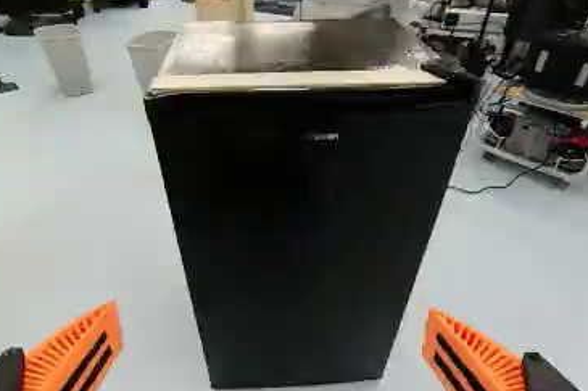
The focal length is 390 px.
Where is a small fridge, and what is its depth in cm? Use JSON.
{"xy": [310, 140], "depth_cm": 57.0}
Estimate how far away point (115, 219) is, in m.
1.59
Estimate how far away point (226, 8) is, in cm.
355.3
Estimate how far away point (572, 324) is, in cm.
118.8
